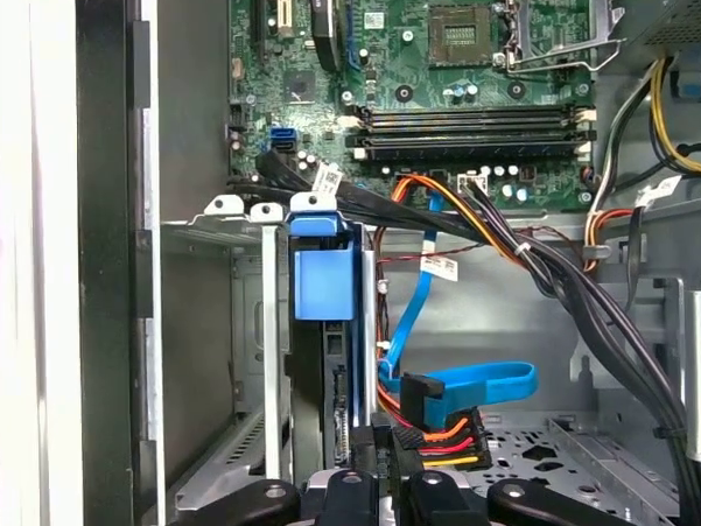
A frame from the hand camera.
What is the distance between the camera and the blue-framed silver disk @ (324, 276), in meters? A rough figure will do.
0.17 metres
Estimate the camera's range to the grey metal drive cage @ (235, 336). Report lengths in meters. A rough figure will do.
0.33 metres
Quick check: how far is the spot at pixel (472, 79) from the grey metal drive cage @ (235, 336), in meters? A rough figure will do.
0.24 metres
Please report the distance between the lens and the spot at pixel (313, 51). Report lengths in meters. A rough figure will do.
0.32 metres
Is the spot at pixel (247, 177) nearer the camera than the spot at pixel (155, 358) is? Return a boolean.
False
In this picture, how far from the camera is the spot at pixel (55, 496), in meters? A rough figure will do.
0.16 metres
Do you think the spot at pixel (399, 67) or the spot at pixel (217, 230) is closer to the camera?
The spot at pixel (217, 230)
